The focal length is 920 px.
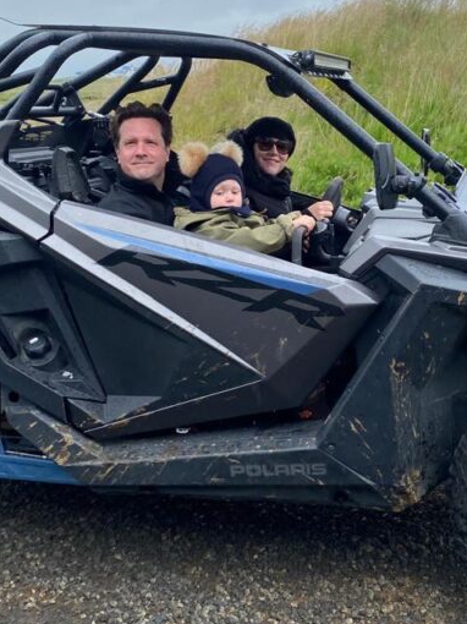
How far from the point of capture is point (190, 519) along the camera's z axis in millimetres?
3511

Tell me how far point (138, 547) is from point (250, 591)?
0.50 m

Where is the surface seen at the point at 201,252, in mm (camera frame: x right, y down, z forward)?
(-101, -188, 2918)

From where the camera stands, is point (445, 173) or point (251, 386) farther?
point (445, 173)

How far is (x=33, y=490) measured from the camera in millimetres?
3864

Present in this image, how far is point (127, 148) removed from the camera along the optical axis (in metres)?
3.30

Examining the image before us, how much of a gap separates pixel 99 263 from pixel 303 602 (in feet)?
4.13

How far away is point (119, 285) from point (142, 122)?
689 millimetres

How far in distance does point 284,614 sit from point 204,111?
814 centimetres

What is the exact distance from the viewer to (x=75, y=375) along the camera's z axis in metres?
3.22

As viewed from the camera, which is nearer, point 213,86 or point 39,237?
point 39,237

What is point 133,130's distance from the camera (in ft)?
10.9

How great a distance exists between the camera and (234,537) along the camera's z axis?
3369 millimetres

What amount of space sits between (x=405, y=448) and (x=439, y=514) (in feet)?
2.78

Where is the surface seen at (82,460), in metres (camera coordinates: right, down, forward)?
(-0.50, 0.49, 3.13)

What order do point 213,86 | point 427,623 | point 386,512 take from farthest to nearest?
1. point 213,86
2. point 386,512
3. point 427,623

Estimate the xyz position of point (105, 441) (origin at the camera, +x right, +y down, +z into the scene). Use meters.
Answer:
(-0.43, 0.44, 3.20)

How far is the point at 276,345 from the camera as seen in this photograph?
9.41 ft

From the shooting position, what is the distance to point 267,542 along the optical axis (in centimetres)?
333

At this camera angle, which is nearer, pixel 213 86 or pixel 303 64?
pixel 303 64

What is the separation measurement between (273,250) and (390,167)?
1.56 feet

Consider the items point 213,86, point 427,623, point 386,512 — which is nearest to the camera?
point 427,623

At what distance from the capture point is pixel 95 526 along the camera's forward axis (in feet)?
11.5
